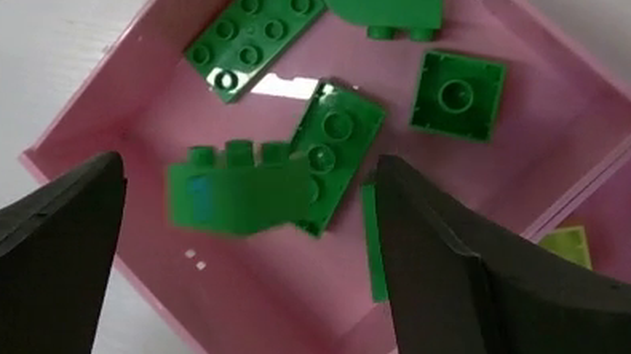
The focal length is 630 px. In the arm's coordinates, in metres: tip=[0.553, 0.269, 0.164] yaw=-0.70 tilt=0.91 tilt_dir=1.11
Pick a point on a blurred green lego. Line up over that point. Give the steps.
Blurred green lego: pixel (226, 196)
Spot straight below the gripper: (342, 134)
Gap right in the image ≈ -0.017 m
Gap up in the image ≈ -0.013 m
Image right, in the arm's axes = (cos(yaw), sin(yaw)) = (cos(-0.70), sin(-0.70)) = (0.765, -0.644)
Image up, in the arm's axes = (-sin(yaw), cos(yaw)) = (0.644, 0.765)
Move = gap right × image right + gap up × image up = -0.017 × (0.765, -0.644) + (-0.013) × (0.644, 0.765) = (-0.021, 0.001) m
Goal = tip + move = (0.553, 0.269) + (-0.021, 0.001) = (0.532, 0.270) m
Distance to move = √((-0.021)² + 0.001²) = 0.021 m
Lined up before the move (within 0.02 m)? 0.021 ≥ 0.02, so no
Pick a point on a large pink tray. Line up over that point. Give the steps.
Large pink tray: pixel (130, 85)
Spot straight below the gripper: (342, 134)
Gap right in the image ≈ -0.086 m
Gap up in the image ≈ 0.020 m
Image right, in the arm's axes = (cos(yaw), sin(yaw)) = (cos(-0.70), sin(-0.70)) = (0.765, -0.644)
Image up, in the arm's axes = (-sin(yaw), cos(yaw)) = (0.644, 0.765)
Move = gap right × image right + gap up × image up = -0.086 × (0.765, -0.644) + 0.020 × (0.644, 0.765) = (-0.053, 0.071) m
Goal = tip + move = (0.553, 0.269) + (-0.053, 0.071) = (0.500, 0.340) m
Distance to move = √((-0.053)² + 0.071²) = 0.089 m
Lined up before the move (within 0.02 m)? 0.089 ≥ 0.02, so no
